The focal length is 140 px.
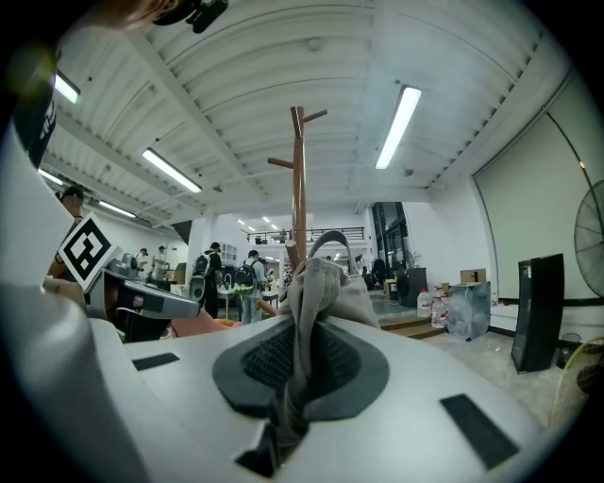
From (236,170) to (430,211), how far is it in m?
4.721

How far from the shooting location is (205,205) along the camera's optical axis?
3.866m

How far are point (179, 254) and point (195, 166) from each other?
5.207 metres

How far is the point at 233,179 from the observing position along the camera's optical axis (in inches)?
103.96

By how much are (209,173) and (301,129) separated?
3138 mm

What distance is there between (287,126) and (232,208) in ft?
9.051

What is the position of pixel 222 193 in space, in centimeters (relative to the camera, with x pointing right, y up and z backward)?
(-216.2, 129.6, -337.2)

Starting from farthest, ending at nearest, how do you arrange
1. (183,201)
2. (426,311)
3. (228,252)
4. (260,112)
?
(228,252) > (183,201) > (426,311) > (260,112)

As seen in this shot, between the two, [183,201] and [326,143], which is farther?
[183,201]

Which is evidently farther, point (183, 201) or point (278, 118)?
point (183, 201)

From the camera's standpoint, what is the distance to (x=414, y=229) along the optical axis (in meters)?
3.899

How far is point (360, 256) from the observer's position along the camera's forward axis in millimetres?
9056

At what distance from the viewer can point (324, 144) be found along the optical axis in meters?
2.085

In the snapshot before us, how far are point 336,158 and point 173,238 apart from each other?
7.696 metres

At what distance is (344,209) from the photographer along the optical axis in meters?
8.690

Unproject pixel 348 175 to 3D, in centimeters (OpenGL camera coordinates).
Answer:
(96.8, 145.1, -285.9)

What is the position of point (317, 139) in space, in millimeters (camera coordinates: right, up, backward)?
(215, 1650, -1976)

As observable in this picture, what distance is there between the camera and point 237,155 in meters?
2.201

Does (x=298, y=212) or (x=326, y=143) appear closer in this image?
(x=298, y=212)

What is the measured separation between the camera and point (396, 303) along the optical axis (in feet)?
12.200

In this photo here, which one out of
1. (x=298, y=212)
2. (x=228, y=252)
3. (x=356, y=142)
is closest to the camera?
(x=298, y=212)

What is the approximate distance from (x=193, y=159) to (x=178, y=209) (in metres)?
2.959

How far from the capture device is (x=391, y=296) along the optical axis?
4.235 metres
